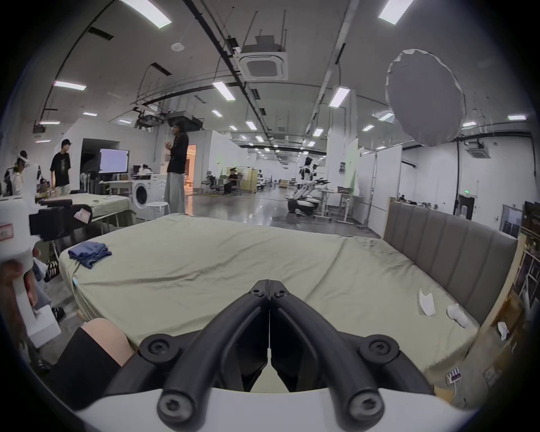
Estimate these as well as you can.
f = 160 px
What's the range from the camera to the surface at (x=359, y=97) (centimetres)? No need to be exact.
The camera is 522 centimetres from the surface at (x=359, y=97).
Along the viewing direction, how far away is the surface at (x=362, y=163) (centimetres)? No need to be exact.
Roughly 372 centimetres from the viewpoint.
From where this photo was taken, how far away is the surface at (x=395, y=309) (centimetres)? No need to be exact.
It's roughly 39 centimetres from the lens.
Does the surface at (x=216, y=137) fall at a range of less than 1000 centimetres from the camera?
yes
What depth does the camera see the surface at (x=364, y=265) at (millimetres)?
Depth: 716 millimetres.
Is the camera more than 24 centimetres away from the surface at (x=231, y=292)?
yes
